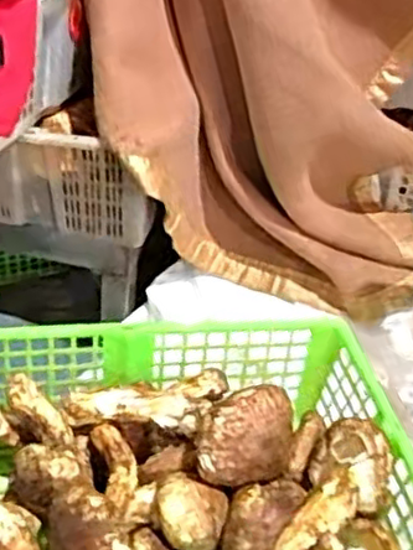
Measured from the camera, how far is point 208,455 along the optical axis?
1.653 ft

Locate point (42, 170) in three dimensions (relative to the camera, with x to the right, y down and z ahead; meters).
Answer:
(-0.193, -0.124, 0.896)

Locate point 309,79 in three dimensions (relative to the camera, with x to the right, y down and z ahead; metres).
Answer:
(0.114, -0.218, 0.872)

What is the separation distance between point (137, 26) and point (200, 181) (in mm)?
221

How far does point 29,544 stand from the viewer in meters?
0.469

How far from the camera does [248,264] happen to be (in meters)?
1.054

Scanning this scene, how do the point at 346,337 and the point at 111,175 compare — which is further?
the point at 111,175

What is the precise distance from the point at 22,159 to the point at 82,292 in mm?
334

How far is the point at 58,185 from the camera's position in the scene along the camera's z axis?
0.905 meters

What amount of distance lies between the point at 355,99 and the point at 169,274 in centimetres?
34.3

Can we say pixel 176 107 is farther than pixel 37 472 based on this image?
Yes

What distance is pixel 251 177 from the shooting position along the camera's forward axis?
990 millimetres

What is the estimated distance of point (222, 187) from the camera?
1.005 metres

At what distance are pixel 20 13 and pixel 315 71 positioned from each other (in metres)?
0.488

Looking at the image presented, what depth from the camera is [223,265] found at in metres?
1.056

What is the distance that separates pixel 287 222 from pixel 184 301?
187mm

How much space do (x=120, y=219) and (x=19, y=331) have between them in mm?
375

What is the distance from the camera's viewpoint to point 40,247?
0.989 m

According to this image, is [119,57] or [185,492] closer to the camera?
[185,492]

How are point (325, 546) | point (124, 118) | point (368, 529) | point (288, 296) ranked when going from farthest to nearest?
point (288, 296), point (124, 118), point (368, 529), point (325, 546)

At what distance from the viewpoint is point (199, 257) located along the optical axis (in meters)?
1.047

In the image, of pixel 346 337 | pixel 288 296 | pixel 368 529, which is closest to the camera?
pixel 368 529

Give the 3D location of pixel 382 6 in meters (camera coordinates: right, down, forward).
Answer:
(0.220, -0.338, 0.987)
